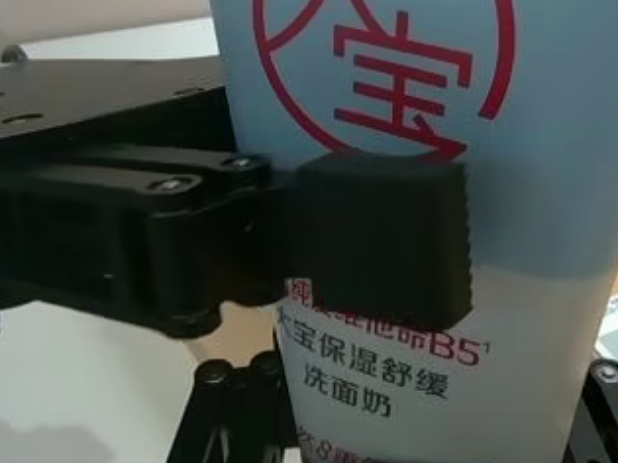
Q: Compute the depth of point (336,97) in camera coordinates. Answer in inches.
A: approx. 3.9 inches
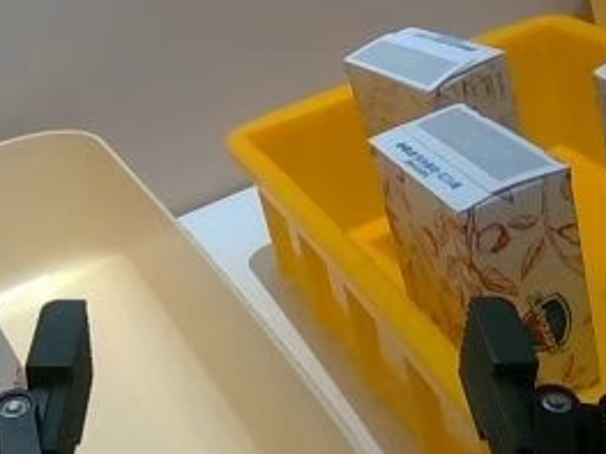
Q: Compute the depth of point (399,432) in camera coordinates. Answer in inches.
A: approx. 12.9 inches
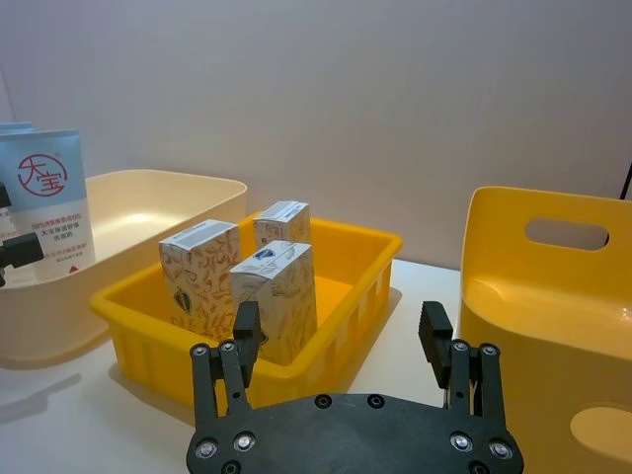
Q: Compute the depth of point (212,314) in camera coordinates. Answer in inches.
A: approx. 12.9 inches
